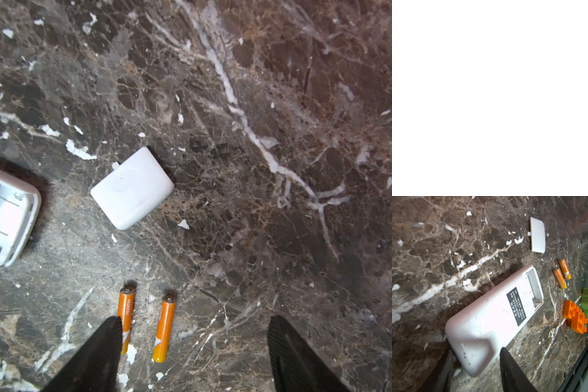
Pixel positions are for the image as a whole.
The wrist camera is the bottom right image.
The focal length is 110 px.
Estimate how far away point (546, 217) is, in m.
0.20
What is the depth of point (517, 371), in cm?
6.7
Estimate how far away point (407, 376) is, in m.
0.08
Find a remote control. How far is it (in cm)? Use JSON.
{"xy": [493, 318], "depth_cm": 9.9}
